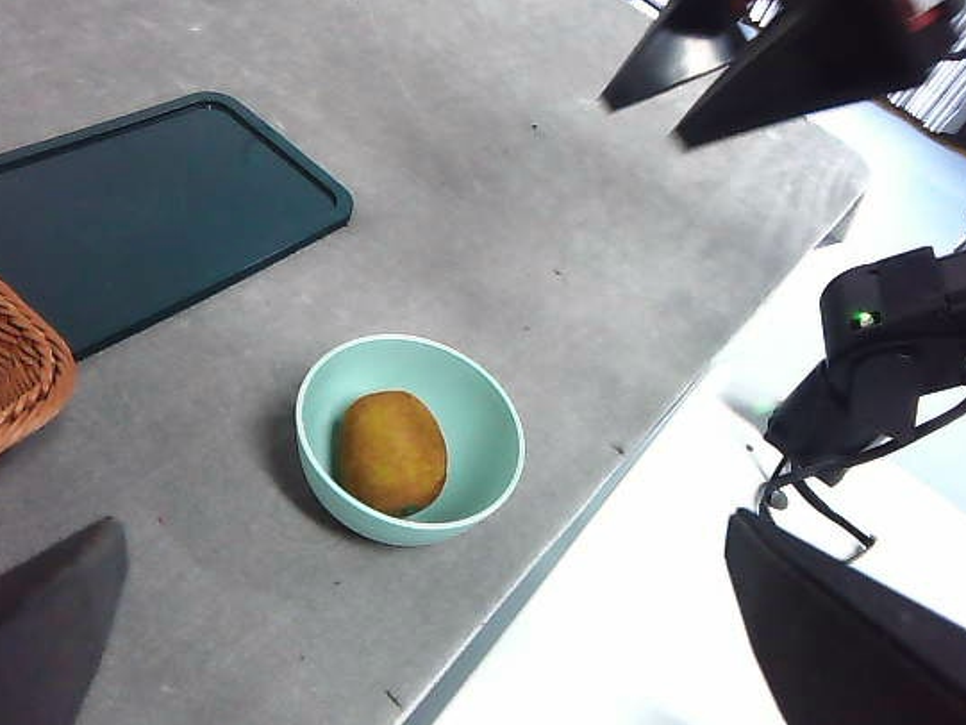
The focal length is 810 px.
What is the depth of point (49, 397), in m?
0.354
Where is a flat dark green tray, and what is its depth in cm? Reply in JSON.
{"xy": [131, 215], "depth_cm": 52.9}
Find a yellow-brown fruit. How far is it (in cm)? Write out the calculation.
Position in the image: (391, 452)
Edge pixels: (336, 453), (447, 453)
Size in pixels = 447 - 336 = 111 px
Real size ≈ 5.8 cm
Depth = focal length × real size / size in pixels = 810 × 5.8 / 111 = 42.3 cm
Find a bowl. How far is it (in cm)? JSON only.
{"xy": [479, 420], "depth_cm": 45.2}
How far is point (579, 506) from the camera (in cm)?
48.3
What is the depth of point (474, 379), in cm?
45.4
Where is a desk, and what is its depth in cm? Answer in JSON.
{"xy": [559, 179], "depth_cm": 71.4}
